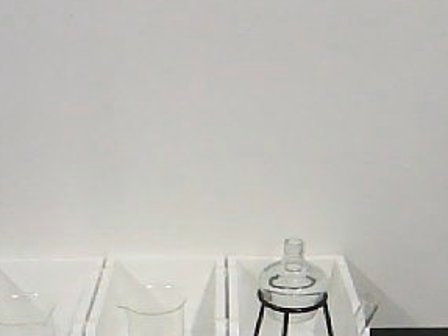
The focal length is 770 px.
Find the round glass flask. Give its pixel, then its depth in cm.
(291, 296), 89.4 cm
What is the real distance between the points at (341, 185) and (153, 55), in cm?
28.1
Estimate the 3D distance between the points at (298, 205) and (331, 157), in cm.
7.5
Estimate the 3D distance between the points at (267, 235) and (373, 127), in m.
0.192
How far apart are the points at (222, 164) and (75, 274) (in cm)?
23.9
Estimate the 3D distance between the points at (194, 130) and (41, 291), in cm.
29.1
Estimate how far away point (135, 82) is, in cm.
92.0
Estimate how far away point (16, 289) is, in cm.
100.7
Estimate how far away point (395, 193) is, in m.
0.981
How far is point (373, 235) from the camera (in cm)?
100.1
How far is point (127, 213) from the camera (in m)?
0.986
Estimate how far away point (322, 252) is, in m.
1.013
